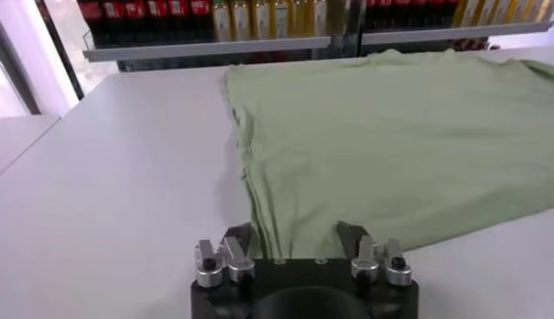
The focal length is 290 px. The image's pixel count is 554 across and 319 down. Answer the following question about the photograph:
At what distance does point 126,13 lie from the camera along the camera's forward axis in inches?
36.17

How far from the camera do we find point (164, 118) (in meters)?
0.36

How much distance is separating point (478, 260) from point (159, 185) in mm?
257

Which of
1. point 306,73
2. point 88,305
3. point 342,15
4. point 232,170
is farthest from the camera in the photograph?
point 342,15

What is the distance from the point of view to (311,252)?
23.0 centimetres

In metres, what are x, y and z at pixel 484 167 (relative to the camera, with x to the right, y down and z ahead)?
(0.196, 0.005, 0.270)

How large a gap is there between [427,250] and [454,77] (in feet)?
1.19

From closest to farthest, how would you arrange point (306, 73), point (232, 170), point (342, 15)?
1. point (232, 170)
2. point (306, 73)
3. point (342, 15)

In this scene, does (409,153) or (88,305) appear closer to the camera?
(88,305)

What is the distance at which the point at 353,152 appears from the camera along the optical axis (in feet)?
0.95

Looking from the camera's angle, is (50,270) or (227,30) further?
(227,30)

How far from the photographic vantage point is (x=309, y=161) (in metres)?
0.28

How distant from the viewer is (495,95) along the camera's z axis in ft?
1.31

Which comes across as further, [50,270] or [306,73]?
[306,73]

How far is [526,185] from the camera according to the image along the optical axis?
24.6 centimetres

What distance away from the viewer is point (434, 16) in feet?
3.61

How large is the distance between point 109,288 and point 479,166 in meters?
0.32

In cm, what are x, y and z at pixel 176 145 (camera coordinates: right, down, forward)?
(-11.3, -1.8, 31.0)

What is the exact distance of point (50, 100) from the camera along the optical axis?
5.188 ft

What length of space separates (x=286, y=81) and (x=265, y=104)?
82mm

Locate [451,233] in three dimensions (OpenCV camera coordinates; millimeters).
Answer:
(128, 53, 210)

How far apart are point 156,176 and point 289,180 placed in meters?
0.12

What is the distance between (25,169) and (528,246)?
43.3 centimetres
